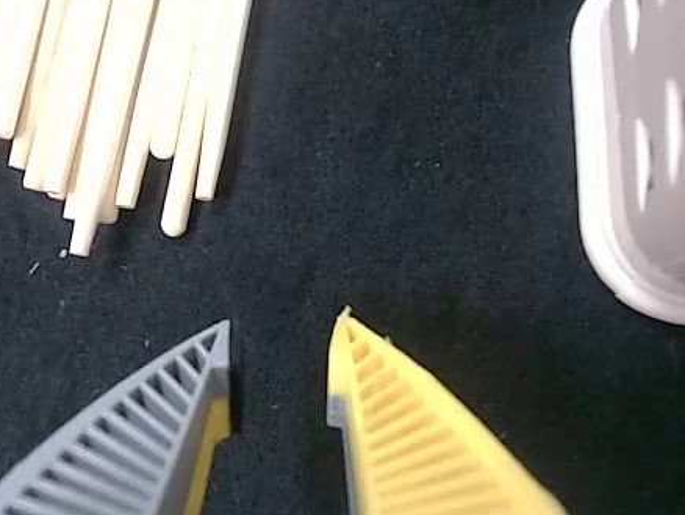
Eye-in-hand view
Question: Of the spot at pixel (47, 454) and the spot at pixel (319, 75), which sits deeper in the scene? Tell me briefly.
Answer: The spot at pixel (319, 75) is further.

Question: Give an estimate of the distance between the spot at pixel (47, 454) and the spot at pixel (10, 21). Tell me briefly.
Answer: Looks like 11.5 centimetres.

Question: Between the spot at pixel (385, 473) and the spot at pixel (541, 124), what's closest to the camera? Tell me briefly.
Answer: The closer one is the spot at pixel (385, 473).

